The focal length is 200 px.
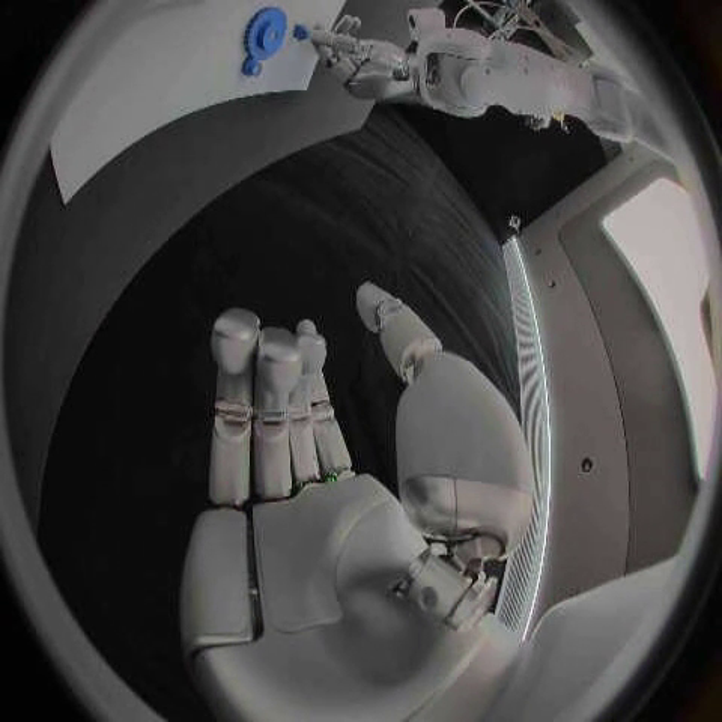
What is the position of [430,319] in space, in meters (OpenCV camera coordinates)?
(0.347, -0.150, 0.888)

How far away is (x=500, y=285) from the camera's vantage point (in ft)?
5.547

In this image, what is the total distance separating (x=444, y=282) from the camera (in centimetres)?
106.8

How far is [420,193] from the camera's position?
1.327m

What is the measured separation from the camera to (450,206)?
1.595 meters

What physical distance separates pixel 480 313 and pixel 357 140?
4.336 feet

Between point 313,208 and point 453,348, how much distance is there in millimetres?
810

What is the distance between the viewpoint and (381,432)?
592mm

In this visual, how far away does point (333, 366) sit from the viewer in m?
0.585

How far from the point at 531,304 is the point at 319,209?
7.281 feet

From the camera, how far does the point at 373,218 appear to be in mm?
916

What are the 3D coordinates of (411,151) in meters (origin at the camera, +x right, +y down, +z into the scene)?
(0.574, -1.717, 1.609)

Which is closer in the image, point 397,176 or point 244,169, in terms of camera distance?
point 244,169

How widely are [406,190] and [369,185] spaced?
39.7 centimetres

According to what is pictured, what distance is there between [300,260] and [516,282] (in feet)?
8.344

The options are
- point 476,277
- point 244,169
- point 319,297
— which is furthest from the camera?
point 476,277

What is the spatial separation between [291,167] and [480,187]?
281.2 centimetres

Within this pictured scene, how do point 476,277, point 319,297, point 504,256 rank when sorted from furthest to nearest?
1. point 504,256
2. point 476,277
3. point 319,297

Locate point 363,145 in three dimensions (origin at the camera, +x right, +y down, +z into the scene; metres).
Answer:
(0.058, -1.255, 1.159)

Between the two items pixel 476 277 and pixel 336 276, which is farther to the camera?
pixel 476 277

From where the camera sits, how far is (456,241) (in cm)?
137.1

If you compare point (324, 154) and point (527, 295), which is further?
point (527, 295)

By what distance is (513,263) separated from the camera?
2114 mm
